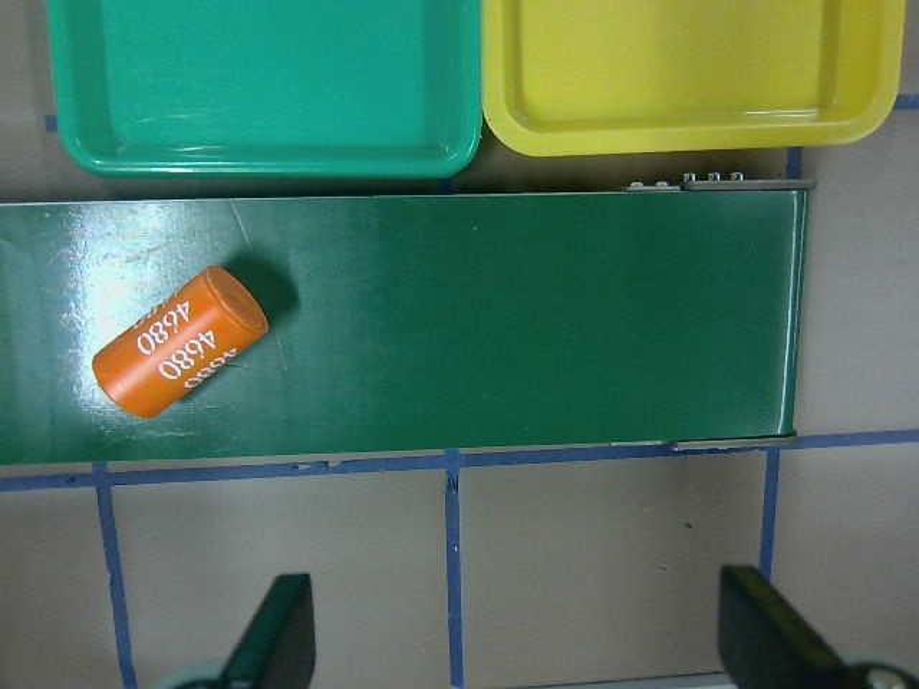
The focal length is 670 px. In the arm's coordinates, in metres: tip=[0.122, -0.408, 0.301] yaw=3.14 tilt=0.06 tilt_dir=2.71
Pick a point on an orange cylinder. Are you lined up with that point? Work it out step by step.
Orange cylinder: at (211, 319)
Spot straight below the gripper: (460, 388)
Error right in the image: about -0.131 m
Error up in the image: about 0.049 m
Image right, in the arm's axes = (cos(yaw), sin(yaw)) = (cos(3.14), sin(3.14)) = (-1.000, 0.002)
Image up, in the arm's axes = (-sin(yaw), cos(yaw)) = (-0.002, -1.000)
Move = error right * image right + error up * image up = -0.131 * (-1.000, 0.002) + 0.049 * (-0.002, -1.000) = (0.131, -0.049) m
Goal = tip + move = (0.122, -0.408) + (0.131, -0.049) = (0.253, -0.457) m
Length of the move = sqrt(0.131^2 + (-0.049)^2) = 0.140 m
Lined up (within 0.02 m)? 0.140 >= 0.02, so no
